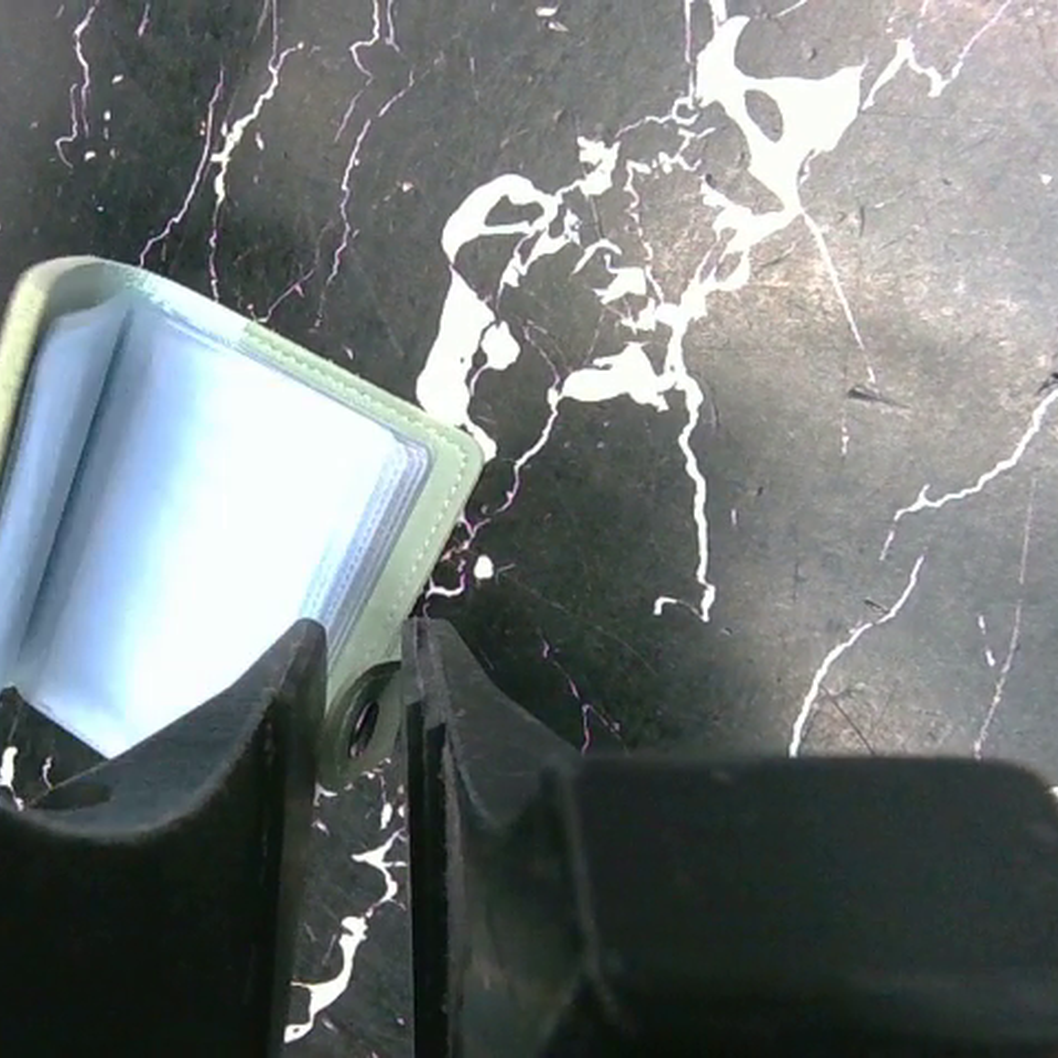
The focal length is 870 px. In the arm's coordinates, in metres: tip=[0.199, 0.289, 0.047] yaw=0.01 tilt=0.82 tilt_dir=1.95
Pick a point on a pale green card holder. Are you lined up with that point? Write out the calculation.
Pale green card holder: pixel (184, 486)
Where the gripper would land if lowered straight down: (409, 607)
Gap right in the image ≈ -0.049 m
Gap up in the image ≈ 0.023 m
Image right, in the arm's axes = (cos(yaw), sin(yaw)) = (cos(0.01), sin(0.01)) = (1.000, 0.010)
Image up, in the arm's axes = (-sin(yaw), cos(yaw)) = (-0.010, 1.000)
Move = gap right × image right + gap up × image up = -0.049 × (1.000, 0.010) + 0.023 × (-0.010, 1.000) = (-0.049, 0.023) m
Target = tip + move = (0.199, 0.289) + (-0.049, 0.023) = (0.150, 0.312) m
Distance to move = √((-0.049)² + 0.023²) = 0.054 m
Lined up (within 0.02 m)? 0.054 ≥ 0.02, so no
